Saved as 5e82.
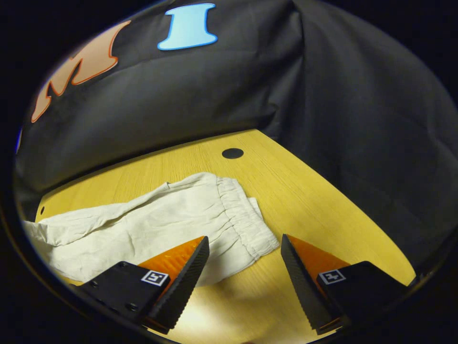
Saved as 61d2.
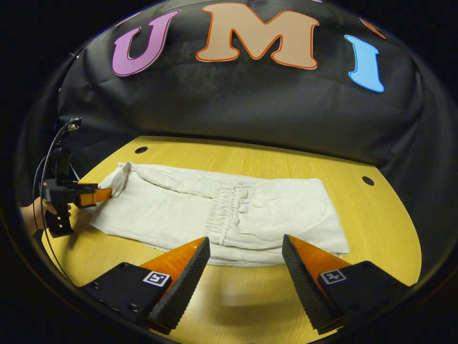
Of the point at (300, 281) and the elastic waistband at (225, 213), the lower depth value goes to the point at (300, 281).
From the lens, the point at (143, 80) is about 405mm away.
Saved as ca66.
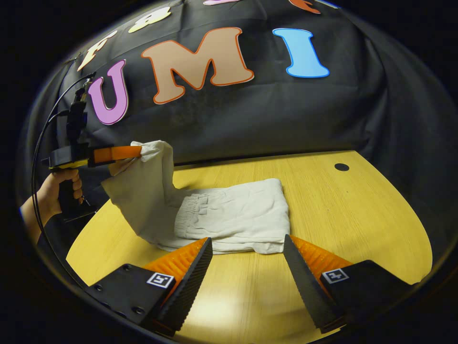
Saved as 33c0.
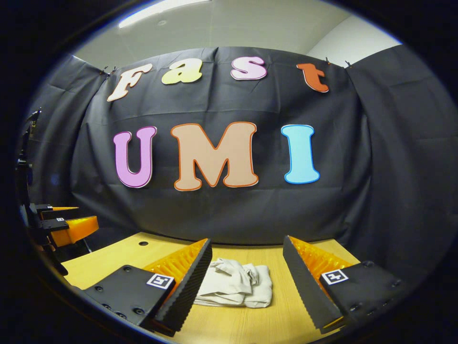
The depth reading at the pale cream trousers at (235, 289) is 316mm.
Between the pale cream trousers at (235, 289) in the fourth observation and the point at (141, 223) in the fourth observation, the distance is 721mm.
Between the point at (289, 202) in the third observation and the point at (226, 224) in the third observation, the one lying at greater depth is the point at (289, 202) in the third observation.
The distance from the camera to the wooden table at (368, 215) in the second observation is 255mm.
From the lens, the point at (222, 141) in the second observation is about 585mm away.
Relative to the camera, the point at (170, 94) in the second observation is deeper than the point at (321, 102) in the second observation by 85mm.
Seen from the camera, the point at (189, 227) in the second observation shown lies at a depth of 253mm.
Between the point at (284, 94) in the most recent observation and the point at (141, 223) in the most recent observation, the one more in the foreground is the point at (284, 94) in the most recent observation.
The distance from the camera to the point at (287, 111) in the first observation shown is 508mm.
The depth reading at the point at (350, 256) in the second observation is 181mm.
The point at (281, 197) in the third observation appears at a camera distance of 335mm.
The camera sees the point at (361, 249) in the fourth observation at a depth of 481mm.
